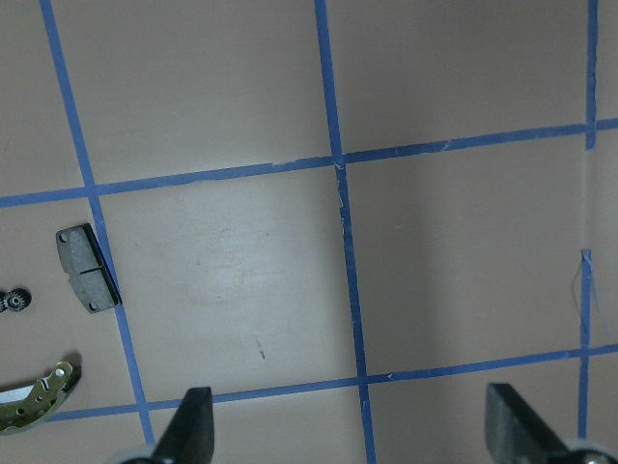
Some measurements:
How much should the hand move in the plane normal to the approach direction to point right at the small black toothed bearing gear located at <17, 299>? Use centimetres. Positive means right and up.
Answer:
-30.9, -4.1
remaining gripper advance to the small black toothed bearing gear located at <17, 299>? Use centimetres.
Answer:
28.2
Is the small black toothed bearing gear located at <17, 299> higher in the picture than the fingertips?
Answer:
yes
